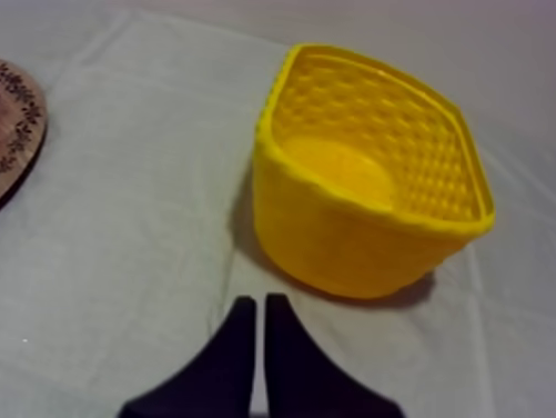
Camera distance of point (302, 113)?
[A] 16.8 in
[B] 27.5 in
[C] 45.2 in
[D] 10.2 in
[A]

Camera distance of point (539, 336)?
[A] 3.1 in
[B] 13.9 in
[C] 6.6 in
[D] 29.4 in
[B]

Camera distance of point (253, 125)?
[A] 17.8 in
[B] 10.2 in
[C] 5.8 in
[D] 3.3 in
[A]

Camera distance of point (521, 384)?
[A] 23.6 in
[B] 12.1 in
[B]

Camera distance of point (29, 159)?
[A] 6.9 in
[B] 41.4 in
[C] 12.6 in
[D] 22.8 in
[C]

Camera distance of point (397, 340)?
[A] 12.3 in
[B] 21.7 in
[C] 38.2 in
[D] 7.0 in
[A]

